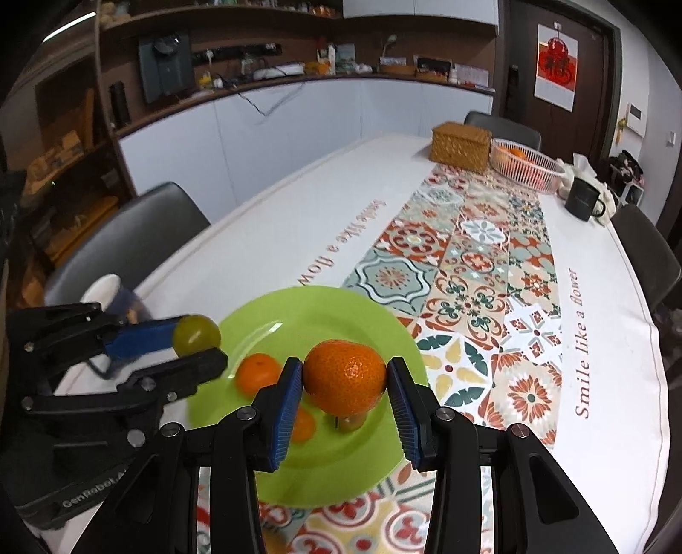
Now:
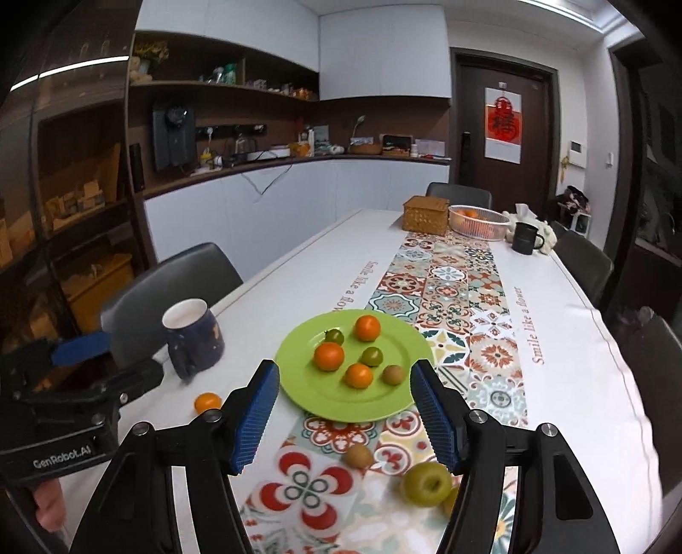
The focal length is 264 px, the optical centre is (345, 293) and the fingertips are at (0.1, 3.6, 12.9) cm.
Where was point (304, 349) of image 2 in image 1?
[236, 353]
